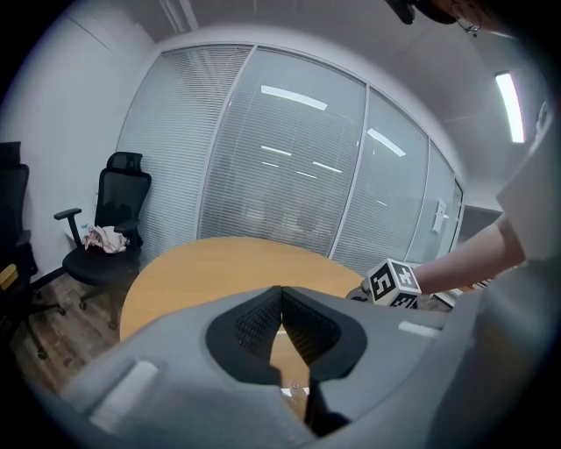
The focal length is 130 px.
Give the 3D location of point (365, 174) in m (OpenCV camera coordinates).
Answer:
(0.729, -0.414, 0.983)

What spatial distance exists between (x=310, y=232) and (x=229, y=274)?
2.436ft

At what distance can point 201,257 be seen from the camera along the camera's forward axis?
0.482m

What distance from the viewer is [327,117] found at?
868 millimetres

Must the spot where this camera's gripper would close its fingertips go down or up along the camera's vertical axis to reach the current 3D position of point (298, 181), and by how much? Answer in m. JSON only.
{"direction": "up", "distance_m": 0.353}

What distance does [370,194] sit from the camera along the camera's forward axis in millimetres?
1025

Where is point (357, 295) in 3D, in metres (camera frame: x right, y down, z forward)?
(0.177, 0.170, 0.259)

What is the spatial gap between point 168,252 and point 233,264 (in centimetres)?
27.3

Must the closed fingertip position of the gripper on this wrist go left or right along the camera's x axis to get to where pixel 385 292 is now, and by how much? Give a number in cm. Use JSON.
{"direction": "right", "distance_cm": 16.4}

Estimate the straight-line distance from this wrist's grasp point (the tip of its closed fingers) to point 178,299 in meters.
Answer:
0.339

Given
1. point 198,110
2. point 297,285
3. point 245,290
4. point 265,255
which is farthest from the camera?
point 198,110

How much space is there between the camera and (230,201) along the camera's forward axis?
926 millimetres

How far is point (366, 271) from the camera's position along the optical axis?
1192mm

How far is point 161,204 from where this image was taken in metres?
0.861

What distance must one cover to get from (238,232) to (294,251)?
17.28 inches

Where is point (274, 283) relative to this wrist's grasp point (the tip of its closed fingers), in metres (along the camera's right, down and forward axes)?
(-0.031, 0.173, 0.349)

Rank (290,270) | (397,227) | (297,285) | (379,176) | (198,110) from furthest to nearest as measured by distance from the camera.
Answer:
(397,227) → (379,176) → (198,110) → (290,270) → (297,285)

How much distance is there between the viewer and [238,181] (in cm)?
90.5

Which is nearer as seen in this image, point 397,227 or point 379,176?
point 379,176

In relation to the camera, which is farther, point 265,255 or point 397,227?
point 397,227

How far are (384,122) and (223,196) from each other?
5.389 ft

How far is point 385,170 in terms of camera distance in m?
1.001

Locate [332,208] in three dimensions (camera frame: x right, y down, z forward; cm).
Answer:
(41.6, -11.3, 102.0)

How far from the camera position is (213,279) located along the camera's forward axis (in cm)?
38.5

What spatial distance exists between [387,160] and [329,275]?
1200 millimetres

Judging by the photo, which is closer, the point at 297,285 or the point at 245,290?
the point at 245,290

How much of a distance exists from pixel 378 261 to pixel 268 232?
1.197 meters
